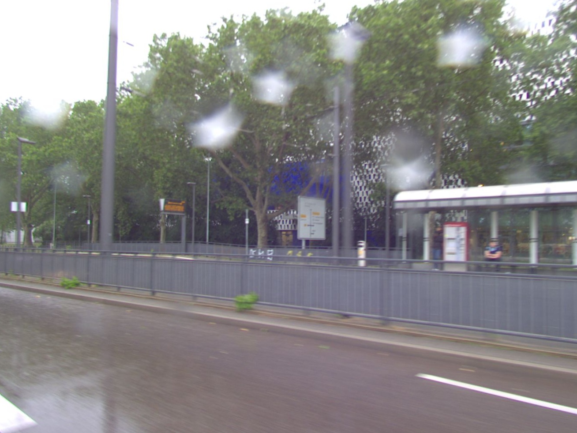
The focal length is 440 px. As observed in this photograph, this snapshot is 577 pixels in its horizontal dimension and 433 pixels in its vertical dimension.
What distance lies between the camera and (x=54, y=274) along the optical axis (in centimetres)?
1278

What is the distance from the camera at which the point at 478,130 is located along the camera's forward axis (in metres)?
34.7

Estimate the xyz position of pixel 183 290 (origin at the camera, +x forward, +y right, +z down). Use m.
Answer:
(9.07, -2.16, 1.48)

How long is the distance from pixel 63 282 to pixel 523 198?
14.7m

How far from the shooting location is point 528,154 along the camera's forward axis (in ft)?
79.8

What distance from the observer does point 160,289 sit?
9530 millimetres

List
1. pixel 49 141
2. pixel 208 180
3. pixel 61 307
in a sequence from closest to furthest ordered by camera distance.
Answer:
pixel 61 307, pixel 208 180, pixel 49 141

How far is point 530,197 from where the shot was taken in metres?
14.9

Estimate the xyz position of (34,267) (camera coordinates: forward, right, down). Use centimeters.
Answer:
(1361, -779, 153)

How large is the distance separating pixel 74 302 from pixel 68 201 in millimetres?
65873

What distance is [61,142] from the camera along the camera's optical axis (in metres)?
50.9

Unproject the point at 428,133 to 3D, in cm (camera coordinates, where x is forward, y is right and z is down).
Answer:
(2563, 817, -467)

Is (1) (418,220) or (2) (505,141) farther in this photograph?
(1) (418,220)

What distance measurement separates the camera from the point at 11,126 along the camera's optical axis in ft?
239

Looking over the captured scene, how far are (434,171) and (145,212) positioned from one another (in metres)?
41.7

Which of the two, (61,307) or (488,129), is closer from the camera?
(61,307)

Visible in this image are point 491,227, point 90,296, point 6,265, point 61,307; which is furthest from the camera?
point 491,227

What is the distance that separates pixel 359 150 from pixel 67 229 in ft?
187

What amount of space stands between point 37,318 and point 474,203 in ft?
49.5

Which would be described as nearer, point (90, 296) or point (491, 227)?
point (90, 296)

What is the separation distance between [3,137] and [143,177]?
3477cm

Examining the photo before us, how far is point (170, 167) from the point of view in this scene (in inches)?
1311

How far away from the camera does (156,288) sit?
9.66m
